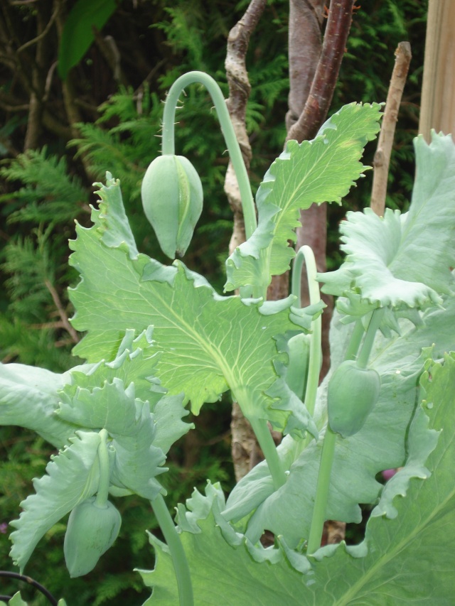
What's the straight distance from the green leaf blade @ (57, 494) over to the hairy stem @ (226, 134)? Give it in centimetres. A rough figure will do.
14cm

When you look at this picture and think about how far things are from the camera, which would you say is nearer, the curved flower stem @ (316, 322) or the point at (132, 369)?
The point at (132, 369)

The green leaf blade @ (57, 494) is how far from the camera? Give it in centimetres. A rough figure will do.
29cm

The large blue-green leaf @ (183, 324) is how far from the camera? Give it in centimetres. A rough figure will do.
33cm

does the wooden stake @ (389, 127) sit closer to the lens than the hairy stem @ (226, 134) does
No

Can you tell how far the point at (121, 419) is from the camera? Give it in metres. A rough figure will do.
0.29m

